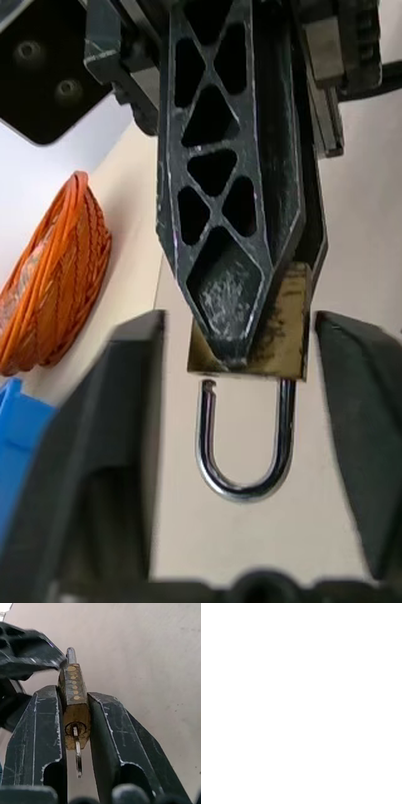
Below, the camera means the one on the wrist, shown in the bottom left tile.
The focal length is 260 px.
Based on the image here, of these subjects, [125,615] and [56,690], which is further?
[125,615]

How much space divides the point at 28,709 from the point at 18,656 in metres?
0.04

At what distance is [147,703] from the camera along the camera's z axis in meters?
0.17

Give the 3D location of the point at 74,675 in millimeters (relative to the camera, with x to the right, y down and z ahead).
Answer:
(-10, -11, 104)

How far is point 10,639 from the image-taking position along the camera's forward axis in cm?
11.8

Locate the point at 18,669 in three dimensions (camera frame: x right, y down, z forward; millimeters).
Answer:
(-37, -15, 115)

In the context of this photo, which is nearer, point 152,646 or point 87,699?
point 87,699

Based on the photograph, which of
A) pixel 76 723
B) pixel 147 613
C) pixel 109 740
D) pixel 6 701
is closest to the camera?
pixel 109 740

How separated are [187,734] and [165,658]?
5.2cm

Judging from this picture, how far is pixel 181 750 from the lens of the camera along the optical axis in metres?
0.15

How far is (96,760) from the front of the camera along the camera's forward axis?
0.09 m

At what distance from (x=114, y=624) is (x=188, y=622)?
67mm

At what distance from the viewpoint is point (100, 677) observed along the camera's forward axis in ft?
0.70

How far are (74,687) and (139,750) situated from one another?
0.04 meters

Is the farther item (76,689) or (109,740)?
(76,689)

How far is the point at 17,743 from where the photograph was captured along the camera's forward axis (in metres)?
0.07

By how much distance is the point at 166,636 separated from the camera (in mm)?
182

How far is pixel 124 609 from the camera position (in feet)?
0.73

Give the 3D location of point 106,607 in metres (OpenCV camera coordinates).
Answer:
(0.005, -0.088, 0.239)

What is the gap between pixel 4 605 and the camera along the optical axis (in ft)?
1.49

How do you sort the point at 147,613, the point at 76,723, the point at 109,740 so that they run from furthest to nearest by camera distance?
the point at 147,613 > the point at 76,723 > the point at 109,740

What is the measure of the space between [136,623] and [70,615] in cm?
10.0

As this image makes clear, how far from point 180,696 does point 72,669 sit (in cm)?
7.9
